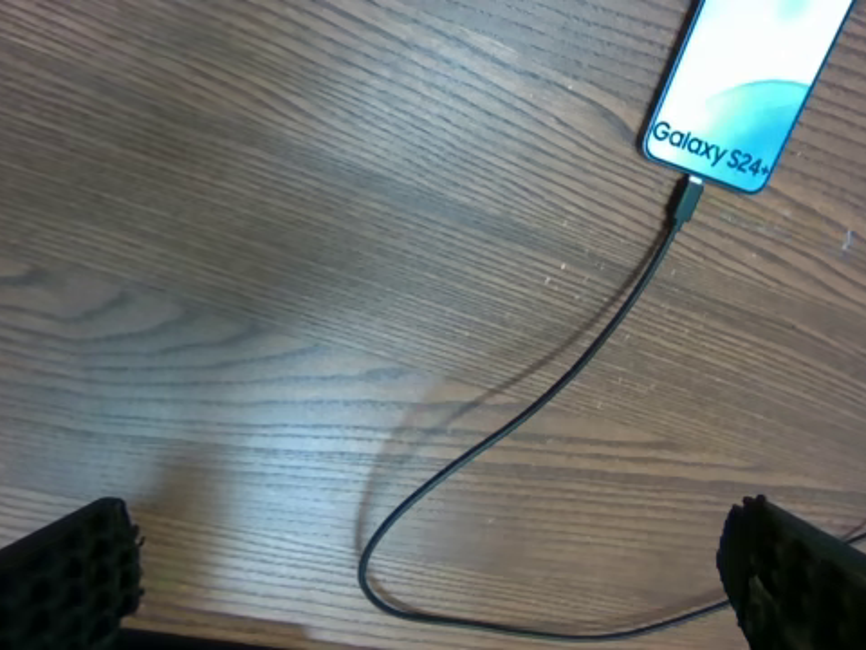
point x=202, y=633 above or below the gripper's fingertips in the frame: below
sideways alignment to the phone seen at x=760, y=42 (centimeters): right: 16.1
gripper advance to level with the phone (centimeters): 23.4
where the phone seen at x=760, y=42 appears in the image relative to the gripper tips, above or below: above
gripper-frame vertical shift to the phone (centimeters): up: 7.2
